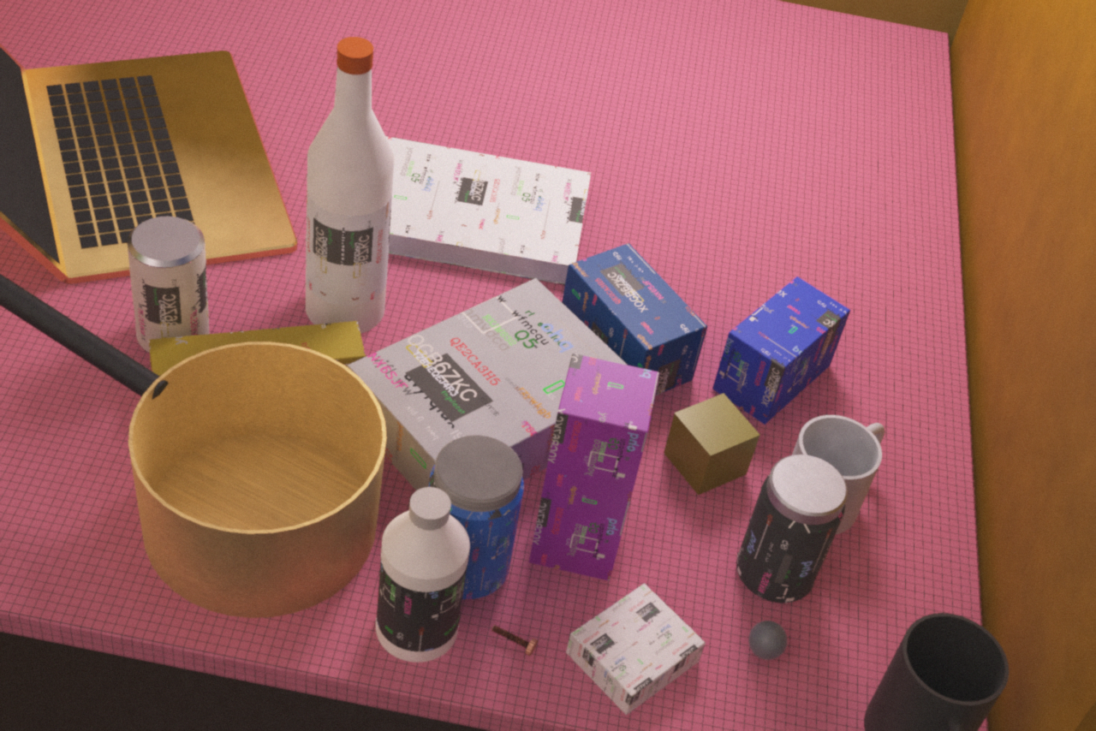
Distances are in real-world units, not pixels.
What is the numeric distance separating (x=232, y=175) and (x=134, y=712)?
0.972 meters

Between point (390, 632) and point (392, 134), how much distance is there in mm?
662

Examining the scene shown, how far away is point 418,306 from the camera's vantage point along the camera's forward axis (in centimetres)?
149.1

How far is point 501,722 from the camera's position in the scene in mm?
1201

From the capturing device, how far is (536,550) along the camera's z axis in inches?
50.42

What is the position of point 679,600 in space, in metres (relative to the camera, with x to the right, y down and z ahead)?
(0.111, 0.198, 1.287)

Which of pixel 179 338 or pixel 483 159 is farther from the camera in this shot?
pixel 483 159

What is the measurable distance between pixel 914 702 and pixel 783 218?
65.5 centimetres

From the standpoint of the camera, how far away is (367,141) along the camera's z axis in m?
1.309

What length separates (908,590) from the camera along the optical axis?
1324 mm

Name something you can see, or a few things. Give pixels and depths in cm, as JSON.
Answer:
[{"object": "can", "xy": [168, 279], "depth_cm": 132.8}, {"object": "laptop", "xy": [134, 161], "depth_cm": 156.8}]

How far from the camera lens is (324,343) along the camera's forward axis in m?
1.387

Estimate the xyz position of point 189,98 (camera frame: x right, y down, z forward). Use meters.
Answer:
(-0.387, -0.288, 1.651)

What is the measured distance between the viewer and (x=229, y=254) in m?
1.493

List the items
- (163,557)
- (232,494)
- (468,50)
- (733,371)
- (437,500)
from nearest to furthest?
(437,500) → (163,557) → (232,494) → (733,371) → (468,50)

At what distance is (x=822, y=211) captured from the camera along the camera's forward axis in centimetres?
167.0

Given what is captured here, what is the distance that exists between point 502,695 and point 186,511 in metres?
0.311

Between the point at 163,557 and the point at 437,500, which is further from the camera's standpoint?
the point at 163,557
